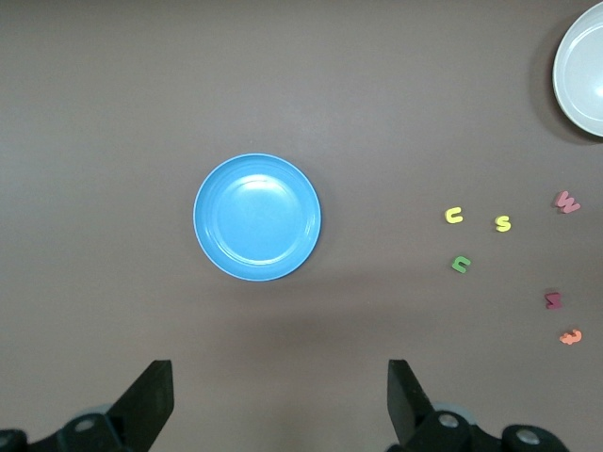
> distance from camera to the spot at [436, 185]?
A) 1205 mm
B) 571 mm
B
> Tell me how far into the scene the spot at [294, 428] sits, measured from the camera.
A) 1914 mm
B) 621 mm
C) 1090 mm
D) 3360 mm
B
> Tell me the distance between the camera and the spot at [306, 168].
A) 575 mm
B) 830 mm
A
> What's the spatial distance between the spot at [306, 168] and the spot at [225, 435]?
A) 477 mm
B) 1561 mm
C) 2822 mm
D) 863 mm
A
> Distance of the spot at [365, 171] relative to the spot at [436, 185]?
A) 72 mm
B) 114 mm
B
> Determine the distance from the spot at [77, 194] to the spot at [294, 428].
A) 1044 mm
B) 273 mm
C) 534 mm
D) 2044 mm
C
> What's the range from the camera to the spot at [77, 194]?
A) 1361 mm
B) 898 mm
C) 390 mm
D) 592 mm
D
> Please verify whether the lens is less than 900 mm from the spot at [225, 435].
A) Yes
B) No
A
